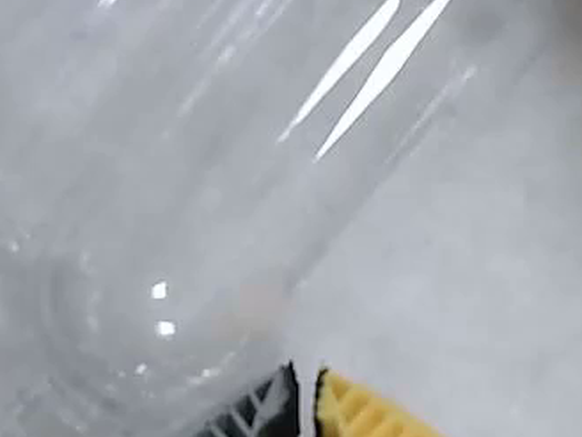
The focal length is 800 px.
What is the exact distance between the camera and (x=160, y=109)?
6.88 inches

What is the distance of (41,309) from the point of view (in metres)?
0.172

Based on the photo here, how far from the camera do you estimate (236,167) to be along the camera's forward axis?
169 mm

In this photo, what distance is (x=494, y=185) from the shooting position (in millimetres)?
164

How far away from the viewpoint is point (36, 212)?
17.6cm

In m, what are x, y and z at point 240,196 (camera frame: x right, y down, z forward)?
(-0.010, -0.005, 0.168)

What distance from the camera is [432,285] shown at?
16.1cm

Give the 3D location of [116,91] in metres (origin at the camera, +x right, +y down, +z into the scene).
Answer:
(-0.038, -0.027, 0.179)

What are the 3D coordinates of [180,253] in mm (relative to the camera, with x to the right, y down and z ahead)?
(-23, 7, 167)

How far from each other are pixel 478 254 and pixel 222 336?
0.180 ft

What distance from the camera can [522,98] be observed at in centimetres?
16.7

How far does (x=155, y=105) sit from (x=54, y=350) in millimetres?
55

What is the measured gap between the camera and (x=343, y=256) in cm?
16.4

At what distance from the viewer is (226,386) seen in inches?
6.43

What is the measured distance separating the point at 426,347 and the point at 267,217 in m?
0.042

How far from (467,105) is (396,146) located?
1.8 cm

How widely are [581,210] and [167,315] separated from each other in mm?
88
